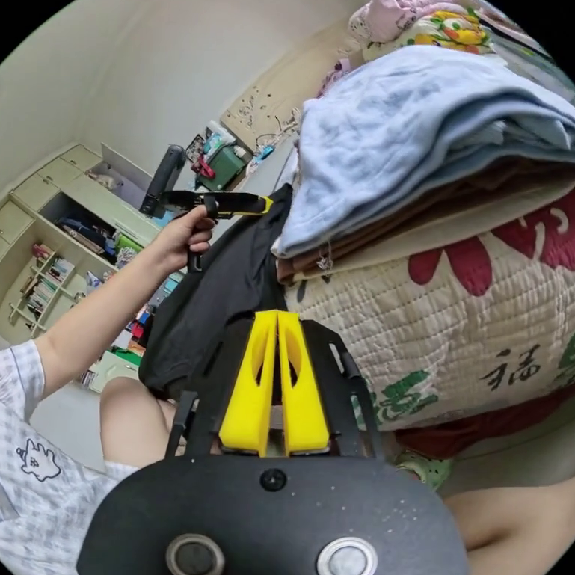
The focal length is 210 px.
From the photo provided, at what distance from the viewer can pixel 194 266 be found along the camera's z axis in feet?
1.08

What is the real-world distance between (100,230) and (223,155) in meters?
1.74

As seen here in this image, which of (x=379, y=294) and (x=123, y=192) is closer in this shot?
(x=379, y=294)

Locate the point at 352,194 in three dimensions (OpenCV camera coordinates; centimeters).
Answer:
(4.8, -6.9, 14.6)

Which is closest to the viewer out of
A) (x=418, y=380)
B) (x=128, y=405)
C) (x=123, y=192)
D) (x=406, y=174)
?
(x=406, y=174)

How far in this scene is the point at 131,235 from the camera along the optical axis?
2078 mm

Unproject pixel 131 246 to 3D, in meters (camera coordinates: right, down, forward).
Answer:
(-1.822, -0.546, 2.057)

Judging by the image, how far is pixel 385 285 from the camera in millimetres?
161

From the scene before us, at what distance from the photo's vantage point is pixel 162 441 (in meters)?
0.33

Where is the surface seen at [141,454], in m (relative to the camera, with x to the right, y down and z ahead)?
(-0.301, 0.335, 0.276)

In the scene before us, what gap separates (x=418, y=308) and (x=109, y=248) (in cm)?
276.8

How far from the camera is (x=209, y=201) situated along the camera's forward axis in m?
0.30

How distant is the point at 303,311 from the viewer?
8.17 inches

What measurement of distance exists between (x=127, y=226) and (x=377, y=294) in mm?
2864

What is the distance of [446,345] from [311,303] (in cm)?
12.7

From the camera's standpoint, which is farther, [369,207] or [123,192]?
[123,192]

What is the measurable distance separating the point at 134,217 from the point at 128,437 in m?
2.72

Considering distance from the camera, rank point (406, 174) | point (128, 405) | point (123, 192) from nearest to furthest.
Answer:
1. point (406, 174)
2. point (128, 405)
3. point (123, 192)

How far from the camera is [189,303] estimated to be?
1.246ft

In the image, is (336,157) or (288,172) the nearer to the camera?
(336,157)

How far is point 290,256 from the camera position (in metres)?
0.20

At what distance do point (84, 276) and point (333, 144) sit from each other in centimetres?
301.3

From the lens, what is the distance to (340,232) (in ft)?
0.54
